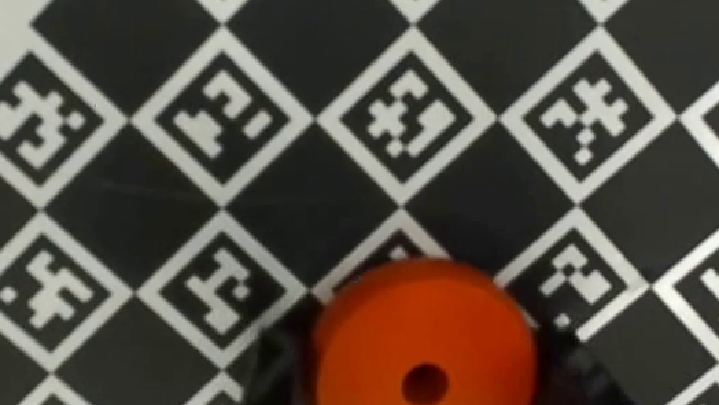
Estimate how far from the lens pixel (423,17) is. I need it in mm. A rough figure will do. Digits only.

153

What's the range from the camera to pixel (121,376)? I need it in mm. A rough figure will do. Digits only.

163

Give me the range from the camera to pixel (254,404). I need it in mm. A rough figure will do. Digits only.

136

